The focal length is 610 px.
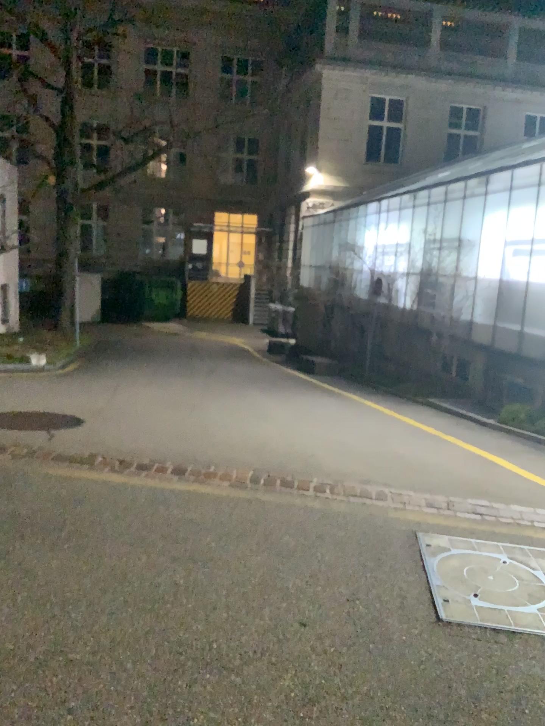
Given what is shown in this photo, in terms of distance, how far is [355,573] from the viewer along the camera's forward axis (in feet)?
11.6

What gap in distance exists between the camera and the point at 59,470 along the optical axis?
470cm

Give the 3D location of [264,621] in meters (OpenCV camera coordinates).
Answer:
(-0.04, 1.30, 2.97)

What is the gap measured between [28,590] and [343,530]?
2.01m

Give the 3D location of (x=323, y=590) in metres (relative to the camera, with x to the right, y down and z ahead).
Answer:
(0.28, 1.28, 3.31)

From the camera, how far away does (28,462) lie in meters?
4.83

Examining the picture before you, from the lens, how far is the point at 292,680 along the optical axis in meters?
2.57

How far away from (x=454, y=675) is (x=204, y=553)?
5.03ft

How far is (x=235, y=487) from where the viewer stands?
473cm

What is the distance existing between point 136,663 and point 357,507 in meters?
2.33

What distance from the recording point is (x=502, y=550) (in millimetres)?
3975

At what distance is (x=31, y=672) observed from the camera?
2.47 metres

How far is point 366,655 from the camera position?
9.09ft

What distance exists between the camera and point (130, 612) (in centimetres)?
292

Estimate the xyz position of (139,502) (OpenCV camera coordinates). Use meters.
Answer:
(-0.93, 1.03, 4.28)
